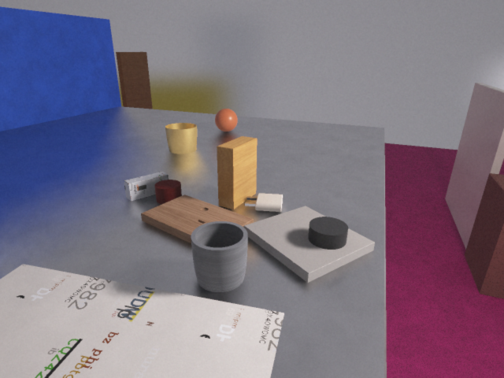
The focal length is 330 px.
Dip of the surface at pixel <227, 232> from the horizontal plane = 89°
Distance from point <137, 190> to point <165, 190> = 54 millimeters
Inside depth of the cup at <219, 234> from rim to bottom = 48 millimeters
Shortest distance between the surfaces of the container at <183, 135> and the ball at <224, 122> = 154 millimeters
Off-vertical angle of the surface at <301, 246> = 90°
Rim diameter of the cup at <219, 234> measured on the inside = 49 millimeters
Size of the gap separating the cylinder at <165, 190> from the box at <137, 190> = 11 millimeters
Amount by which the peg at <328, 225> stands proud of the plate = 19 millimeters
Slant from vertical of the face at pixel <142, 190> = 0°
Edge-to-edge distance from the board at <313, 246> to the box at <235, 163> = 67 millimeters
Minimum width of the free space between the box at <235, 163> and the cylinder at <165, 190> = 65 millimeters
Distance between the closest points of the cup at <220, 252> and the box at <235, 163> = 133 millimeters
